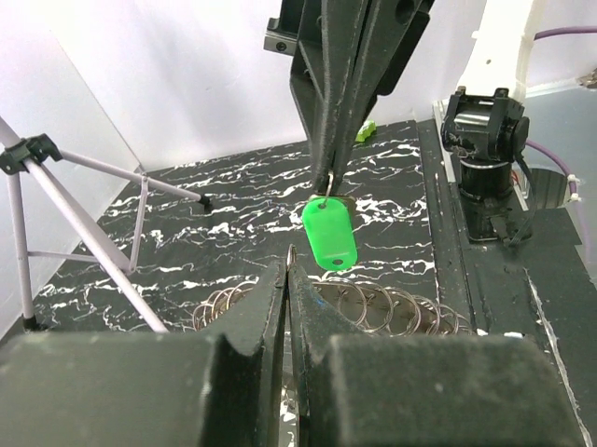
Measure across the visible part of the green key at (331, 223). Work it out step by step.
True size: about 2.3 cm
Edges: (305, 230), (351, 218)
Size in pixels = sqrt((351 - 305)^2 + (230 - 218)^2) = 48 px
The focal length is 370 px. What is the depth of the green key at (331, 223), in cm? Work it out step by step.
Depth = focal length * true size / size in pixels = 370 * 2.3 / 48 = 17.7 cm
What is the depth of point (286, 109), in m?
0.775
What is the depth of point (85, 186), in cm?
82.2
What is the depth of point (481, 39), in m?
0.412
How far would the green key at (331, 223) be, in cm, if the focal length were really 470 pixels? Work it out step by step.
Depth = focal length * true size / size in pixels = 470 * 2.3 / 48 = 22.5 cm
